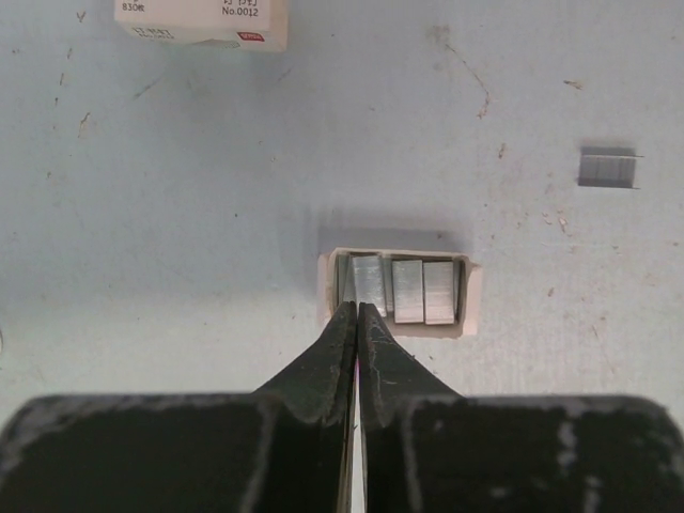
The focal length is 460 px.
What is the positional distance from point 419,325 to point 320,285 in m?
0.04

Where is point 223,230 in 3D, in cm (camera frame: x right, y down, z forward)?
(-5.1, -1.1, 20.0)

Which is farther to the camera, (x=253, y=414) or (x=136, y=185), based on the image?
(x=136, y=185)

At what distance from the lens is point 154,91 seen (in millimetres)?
194

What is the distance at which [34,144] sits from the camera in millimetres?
202

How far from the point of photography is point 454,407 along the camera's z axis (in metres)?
0.03

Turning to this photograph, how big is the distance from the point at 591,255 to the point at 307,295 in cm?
12.1

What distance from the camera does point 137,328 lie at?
0.21m

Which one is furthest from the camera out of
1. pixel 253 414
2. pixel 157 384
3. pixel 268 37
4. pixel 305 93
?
pixel 157 384

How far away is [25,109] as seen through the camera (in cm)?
20.0

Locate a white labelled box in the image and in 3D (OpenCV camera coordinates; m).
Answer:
(201, 24), at (-0.048, -0.080, 0.159)

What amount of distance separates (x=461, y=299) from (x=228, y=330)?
0.10m

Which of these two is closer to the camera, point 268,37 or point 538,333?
point 268,37

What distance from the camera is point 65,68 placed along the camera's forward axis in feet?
0.64

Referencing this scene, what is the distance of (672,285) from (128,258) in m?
0.23

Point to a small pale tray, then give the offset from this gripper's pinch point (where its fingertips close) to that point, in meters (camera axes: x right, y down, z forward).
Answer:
(473,295), offset (0.049, -0.002, 0.035)

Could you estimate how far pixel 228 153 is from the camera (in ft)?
0.64

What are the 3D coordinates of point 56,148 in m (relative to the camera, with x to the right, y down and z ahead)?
(-0.123, -0.047, 0.201)

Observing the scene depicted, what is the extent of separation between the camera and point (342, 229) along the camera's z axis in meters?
0.20
